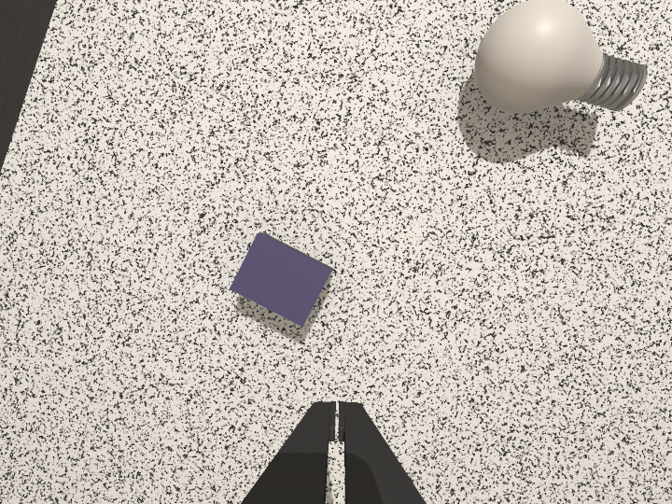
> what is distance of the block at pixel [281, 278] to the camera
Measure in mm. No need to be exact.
It's 216 mm away.
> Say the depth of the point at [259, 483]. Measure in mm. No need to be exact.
Maybe 71 mm.
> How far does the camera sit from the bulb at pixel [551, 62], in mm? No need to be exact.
182 mm.
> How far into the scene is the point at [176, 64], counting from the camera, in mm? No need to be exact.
241 mm.
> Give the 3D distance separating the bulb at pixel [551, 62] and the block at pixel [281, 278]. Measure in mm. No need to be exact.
Around 184 mm, point to point.
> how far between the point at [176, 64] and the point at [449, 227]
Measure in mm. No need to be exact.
They're about 212 mm apart.
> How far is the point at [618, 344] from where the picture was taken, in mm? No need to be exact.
I'd say 238 mm.
